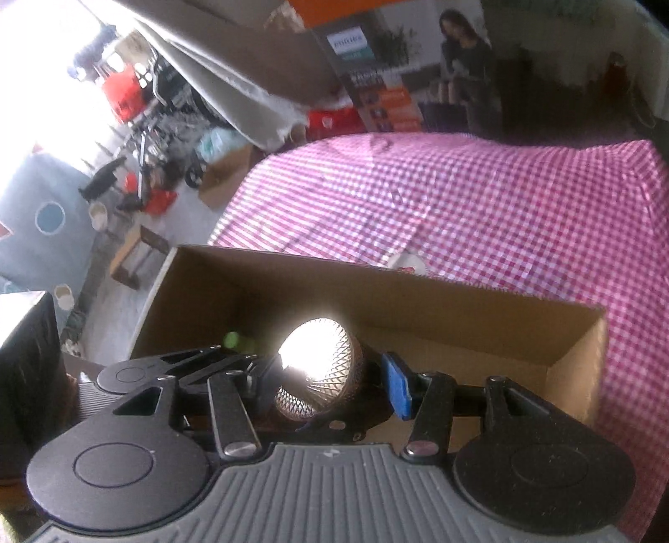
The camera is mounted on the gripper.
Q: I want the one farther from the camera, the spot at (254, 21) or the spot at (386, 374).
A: It would be the spot at (254, 21).
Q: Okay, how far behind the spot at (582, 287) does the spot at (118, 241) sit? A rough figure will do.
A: 158 centimeters behind.
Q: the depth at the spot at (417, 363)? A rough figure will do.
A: Estimated at 23 centimeters.
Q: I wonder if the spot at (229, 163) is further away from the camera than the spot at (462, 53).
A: Yes.
